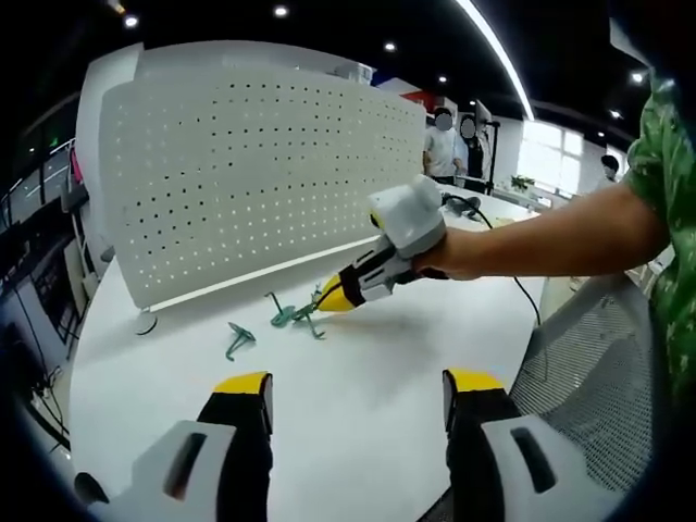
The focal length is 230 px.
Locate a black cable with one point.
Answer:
(530, 297)

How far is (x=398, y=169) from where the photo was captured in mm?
534

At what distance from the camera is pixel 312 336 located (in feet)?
0.925

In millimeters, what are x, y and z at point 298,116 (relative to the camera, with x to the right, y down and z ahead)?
(-94, -253, 322)

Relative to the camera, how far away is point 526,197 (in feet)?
8.675

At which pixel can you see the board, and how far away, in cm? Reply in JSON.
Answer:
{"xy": [370, 141], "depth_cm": 44.2}

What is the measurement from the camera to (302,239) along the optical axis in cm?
43.8

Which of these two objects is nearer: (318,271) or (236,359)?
(236,359)

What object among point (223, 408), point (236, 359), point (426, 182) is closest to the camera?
point (223, 408)

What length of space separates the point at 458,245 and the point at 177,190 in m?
0.383

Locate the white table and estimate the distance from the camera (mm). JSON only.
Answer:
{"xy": [360, 347], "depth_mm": 270}

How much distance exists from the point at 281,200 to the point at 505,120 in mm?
6245

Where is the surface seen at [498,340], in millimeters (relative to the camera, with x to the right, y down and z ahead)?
(210, 108, 274)

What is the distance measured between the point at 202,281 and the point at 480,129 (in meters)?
2.229

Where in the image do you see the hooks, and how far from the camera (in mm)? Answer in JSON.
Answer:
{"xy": [287, 315], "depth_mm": 307}

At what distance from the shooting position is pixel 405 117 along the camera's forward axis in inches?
18.62

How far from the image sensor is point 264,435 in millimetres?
67

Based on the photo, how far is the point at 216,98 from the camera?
0.222m

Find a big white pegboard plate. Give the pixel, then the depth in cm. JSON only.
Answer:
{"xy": [261, 164], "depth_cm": 32.2}

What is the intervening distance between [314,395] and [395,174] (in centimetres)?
50.7

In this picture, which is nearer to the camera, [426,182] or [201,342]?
[426,182]

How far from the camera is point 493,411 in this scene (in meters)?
0.060
